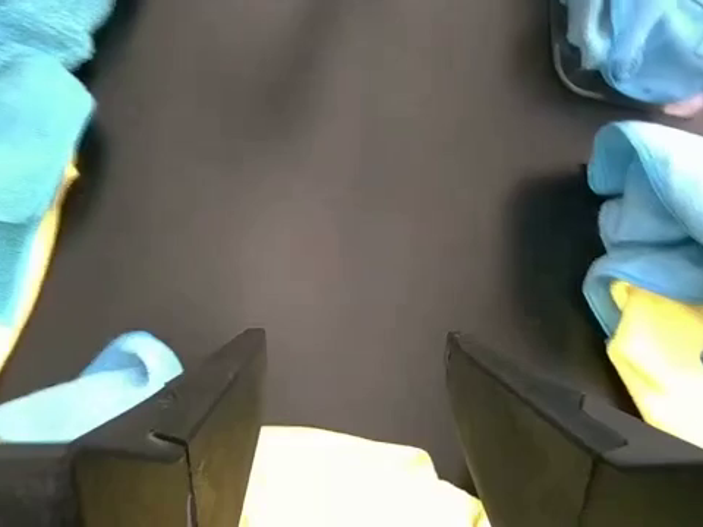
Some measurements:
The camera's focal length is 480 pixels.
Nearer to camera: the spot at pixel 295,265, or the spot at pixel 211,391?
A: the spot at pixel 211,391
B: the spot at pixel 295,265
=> A: the spot at pixel 211,391
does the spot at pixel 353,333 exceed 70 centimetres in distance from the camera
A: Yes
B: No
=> B: No
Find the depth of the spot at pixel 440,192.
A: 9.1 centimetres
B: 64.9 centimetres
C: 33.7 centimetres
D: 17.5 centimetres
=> C: 33.7 centimetres
